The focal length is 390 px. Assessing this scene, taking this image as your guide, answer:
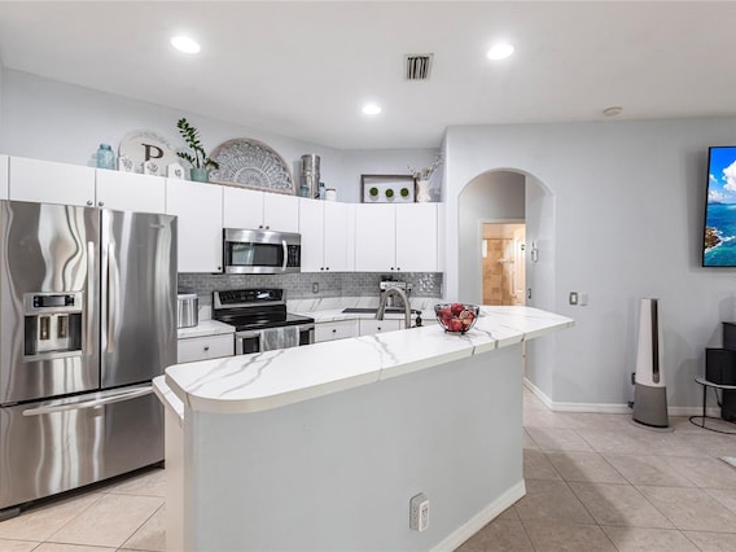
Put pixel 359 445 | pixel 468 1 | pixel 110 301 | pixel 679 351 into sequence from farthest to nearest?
pixel 679 351 > pixel 110 301 > pixel 468 1 > pixel 359 445

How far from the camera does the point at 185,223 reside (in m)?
3.21

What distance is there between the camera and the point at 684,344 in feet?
12.3

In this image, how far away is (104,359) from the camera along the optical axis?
2.45m

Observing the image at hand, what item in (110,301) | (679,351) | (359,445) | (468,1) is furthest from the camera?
(679,351)

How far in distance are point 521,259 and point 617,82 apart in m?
4.27

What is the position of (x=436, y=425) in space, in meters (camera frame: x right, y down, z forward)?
(0.31, 0.69, 1.80)

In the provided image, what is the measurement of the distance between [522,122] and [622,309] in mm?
2045

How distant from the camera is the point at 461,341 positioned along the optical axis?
5.75ft

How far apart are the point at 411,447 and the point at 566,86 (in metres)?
2.92

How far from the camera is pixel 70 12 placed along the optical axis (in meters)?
2.17

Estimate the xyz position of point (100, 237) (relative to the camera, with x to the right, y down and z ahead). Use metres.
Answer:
(-1.66, -0.24, 2.42)

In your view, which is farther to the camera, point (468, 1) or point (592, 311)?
point (592, 311)

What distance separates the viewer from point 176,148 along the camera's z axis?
11.5 feet

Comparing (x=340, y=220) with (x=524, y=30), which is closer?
(x=524, y=30)

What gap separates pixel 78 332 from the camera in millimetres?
2365

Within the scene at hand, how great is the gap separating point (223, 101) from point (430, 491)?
10.8 feet

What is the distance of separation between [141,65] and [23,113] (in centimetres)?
97

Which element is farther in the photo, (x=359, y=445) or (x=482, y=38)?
(x=482, y=38)

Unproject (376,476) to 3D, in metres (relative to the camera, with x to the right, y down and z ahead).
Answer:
(0.03, 0.80, 1.56)

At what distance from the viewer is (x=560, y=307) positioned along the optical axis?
3837 mm

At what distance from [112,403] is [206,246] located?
139 centimetres

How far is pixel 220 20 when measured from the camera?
87.7 inches
